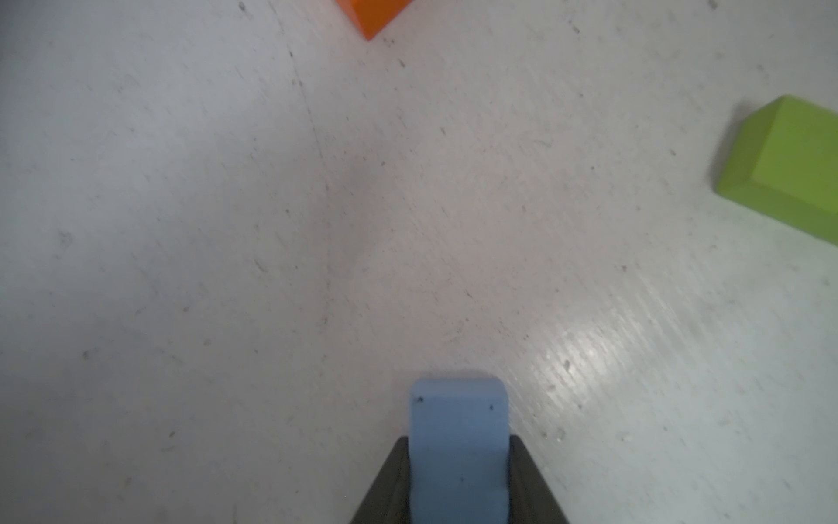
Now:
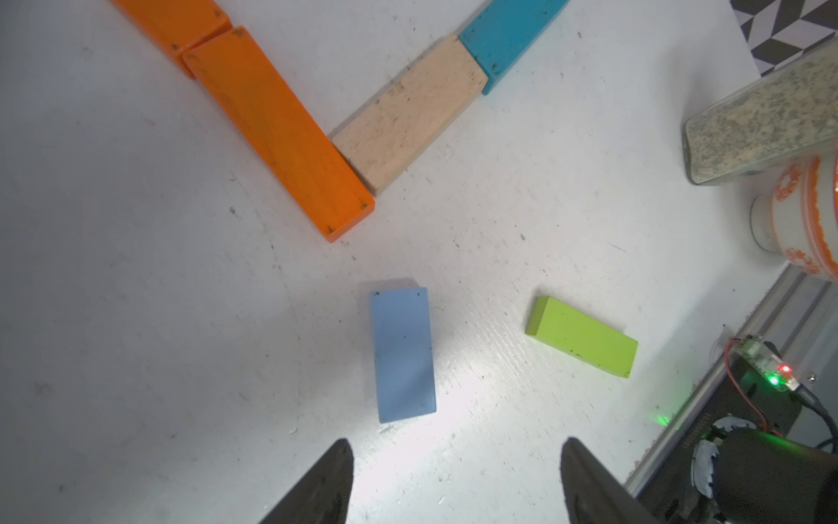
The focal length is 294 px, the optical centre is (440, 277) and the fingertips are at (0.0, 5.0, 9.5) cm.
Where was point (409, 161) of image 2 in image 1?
out of view
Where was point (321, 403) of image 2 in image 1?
[358, 286]
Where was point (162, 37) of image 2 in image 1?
out of view
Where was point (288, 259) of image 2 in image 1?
[312, 70]
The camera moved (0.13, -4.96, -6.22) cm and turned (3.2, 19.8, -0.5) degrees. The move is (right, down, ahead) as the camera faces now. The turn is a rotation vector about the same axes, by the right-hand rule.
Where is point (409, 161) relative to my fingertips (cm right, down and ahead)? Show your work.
Match in image 1: out of view, so can't triangulate
Estimated depth: about 15.0 cm
Right of the camera: about -1.6 cm
Down from the camera: about -5.6 cm
Offset = (right, down, depth) - fingertips = (-1.6, -5.6, 15.0) - (0.0, 5.0, 9.5) = (-1.6, -10.6, 5.5) cm
If I closed now, would that point be between the fingertips? no
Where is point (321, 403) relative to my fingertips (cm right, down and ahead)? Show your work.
Match in image 1: (358, 286)
Lens distortion: small, but non-square pixels can throw off triangulation
Estimated depth: about 14.1 cm
Right of the camera: about -5.8 cm
Down from the camera: about 5.7 cm
Offset = (right, down, depth) - fingertips = (-5.8, 5.7, 14.1) - (0.0, 5.0, 9.5) = (-5.8, 0.7, 4.6) cm
If I closed now, would that point be between the fingertips? no
